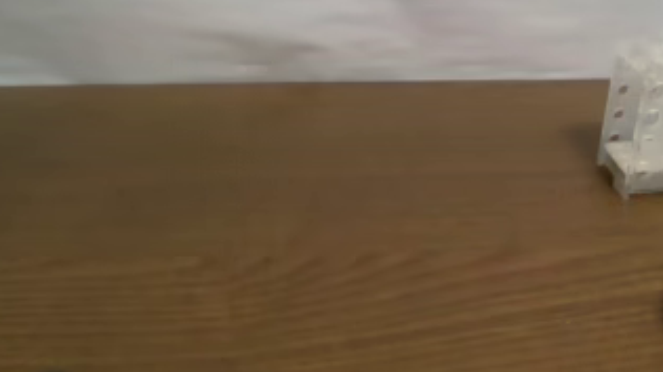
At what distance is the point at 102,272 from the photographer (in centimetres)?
41.0

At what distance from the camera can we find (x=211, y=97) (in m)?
0.612

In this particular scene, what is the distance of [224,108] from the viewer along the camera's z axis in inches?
23.37

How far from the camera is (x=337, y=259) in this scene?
408mm

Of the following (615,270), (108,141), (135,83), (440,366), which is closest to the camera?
(440,366)

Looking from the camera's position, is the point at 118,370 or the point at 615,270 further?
the point at 615,270

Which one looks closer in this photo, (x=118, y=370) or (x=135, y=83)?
(x=118, y=370)

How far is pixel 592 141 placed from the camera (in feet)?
1.683

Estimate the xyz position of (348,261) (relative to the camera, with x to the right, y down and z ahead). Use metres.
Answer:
(0.011, 0.044, 0.406)

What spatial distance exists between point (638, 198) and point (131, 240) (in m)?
0.332

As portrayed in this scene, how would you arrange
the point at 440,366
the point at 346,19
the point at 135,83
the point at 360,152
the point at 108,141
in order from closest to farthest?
the point at 440,366 < the point at 360,152 < the point at 108,141 < the point at 346,19 < the point at 135,83

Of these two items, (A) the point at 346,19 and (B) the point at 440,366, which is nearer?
(B) the point at 440,366

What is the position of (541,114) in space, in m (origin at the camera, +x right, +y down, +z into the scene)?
(0.180, -0.061, 0.561)

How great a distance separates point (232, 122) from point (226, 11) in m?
0.110

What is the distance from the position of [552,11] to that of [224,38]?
11.67 inches

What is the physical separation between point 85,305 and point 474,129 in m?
0.314

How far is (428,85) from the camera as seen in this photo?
2.027ft

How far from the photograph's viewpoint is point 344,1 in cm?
59.7

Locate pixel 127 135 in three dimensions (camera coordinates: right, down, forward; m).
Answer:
(-0.158, -0.040, 0.558)

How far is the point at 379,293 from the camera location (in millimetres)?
380

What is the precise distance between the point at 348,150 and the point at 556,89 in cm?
21.8

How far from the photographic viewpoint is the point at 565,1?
584 mm

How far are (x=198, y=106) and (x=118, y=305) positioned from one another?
0.827 feet
